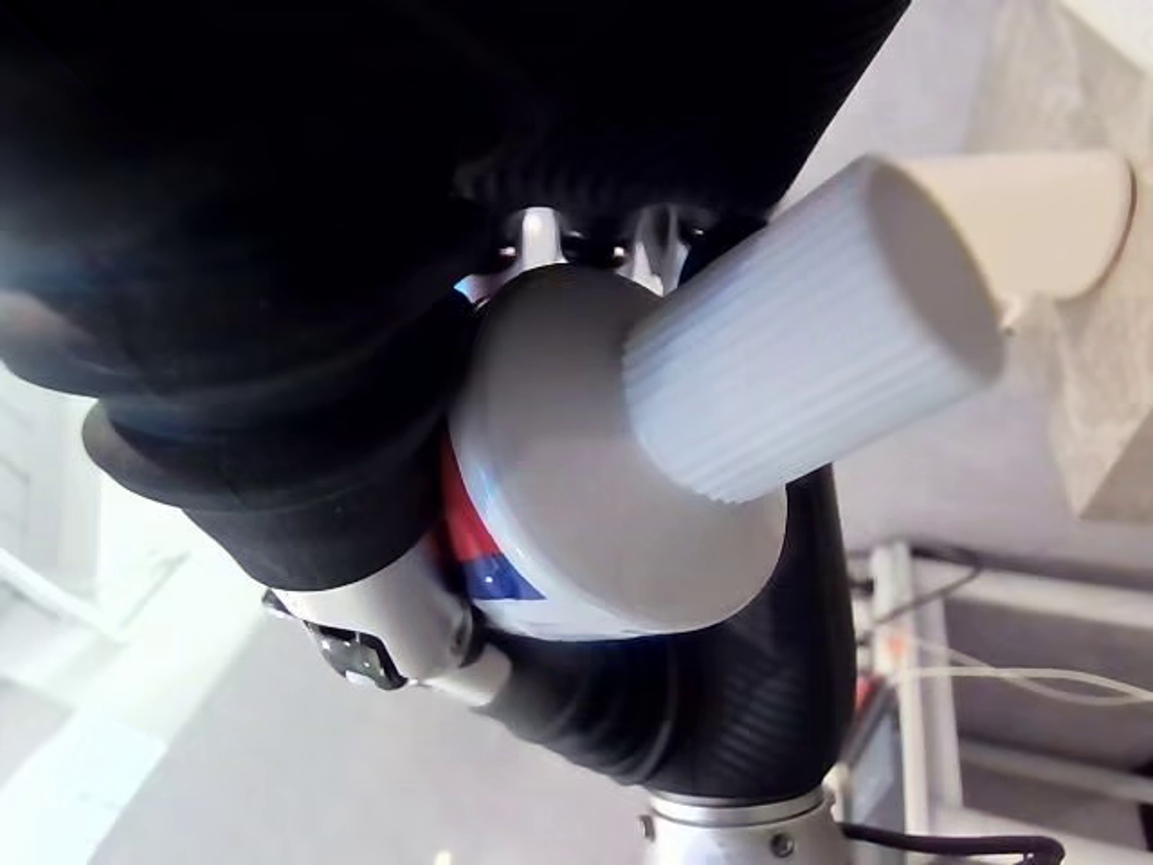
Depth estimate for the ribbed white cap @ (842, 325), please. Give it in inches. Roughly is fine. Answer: about 3 inches
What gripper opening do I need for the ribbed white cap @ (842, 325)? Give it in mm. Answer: about 37 millimeters
